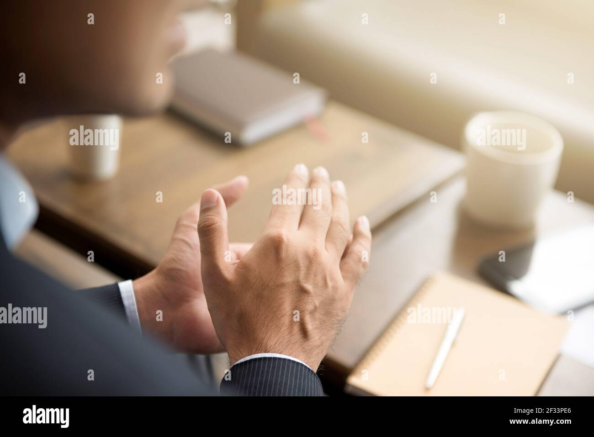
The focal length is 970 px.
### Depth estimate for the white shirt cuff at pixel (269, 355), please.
34.6in

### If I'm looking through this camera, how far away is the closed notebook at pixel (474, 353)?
39.0in

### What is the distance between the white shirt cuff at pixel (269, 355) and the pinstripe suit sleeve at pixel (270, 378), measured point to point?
1.0in

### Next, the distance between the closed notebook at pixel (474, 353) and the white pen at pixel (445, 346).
1.2in

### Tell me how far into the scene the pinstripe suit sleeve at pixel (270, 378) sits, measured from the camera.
33.9in

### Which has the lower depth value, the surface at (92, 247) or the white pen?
The white pen

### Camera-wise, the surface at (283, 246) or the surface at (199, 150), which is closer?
The surface at (283, 246)

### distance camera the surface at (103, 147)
47.5in

